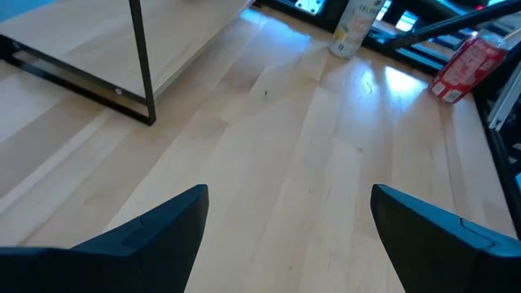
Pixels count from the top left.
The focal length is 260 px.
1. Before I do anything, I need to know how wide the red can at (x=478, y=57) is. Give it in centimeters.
Approximately 6.3 cm.
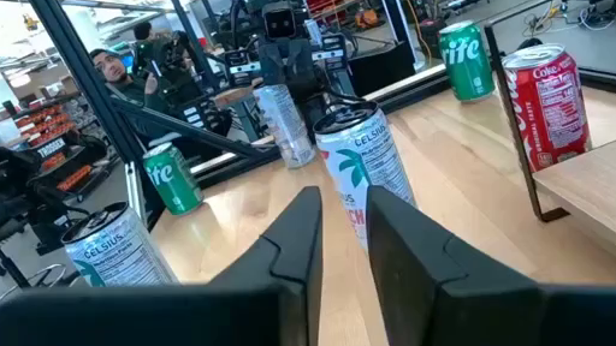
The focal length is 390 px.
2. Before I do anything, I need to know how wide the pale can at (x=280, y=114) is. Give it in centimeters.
Approximately 5.7 cm.
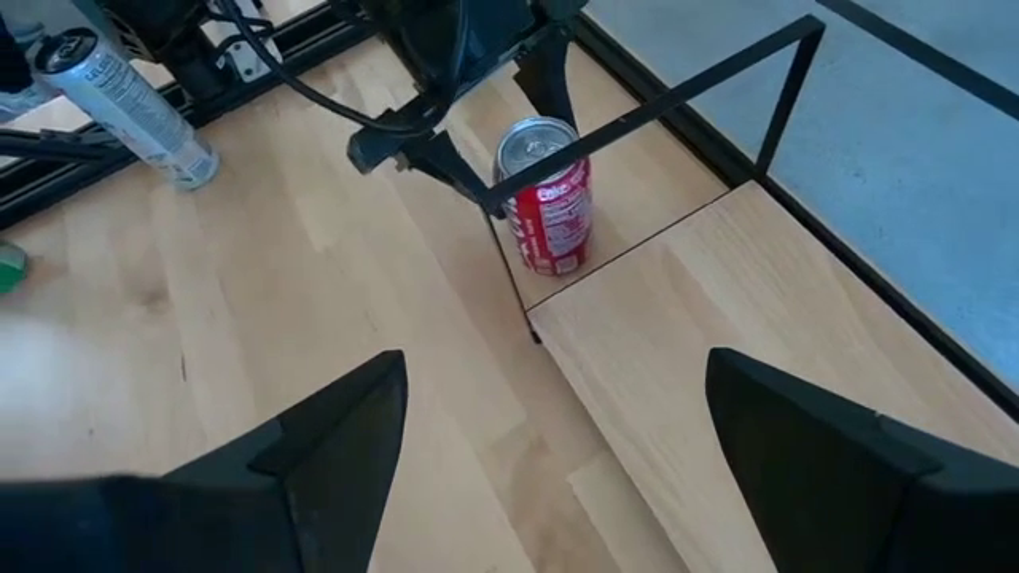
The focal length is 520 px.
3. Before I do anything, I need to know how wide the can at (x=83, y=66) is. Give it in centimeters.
Approximately 5.5 cm.
